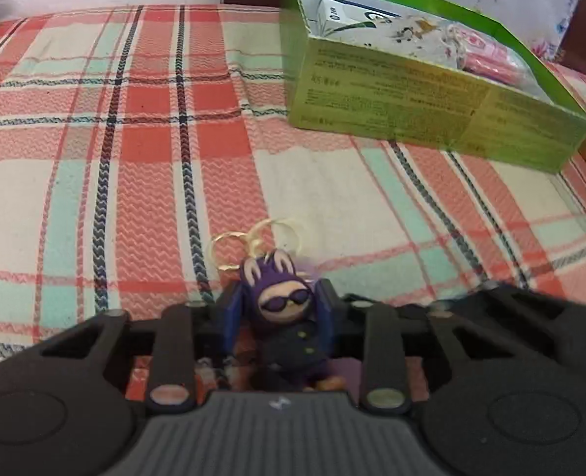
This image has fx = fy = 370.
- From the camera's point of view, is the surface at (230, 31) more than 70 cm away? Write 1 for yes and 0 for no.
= 0
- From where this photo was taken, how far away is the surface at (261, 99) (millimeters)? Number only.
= 248
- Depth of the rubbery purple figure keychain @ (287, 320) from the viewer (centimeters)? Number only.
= 13.6
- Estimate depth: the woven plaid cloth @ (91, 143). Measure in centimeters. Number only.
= 19.7
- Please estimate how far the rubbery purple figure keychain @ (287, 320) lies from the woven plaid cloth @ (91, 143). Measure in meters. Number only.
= 0.162
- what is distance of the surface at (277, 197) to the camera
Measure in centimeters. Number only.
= 20.2
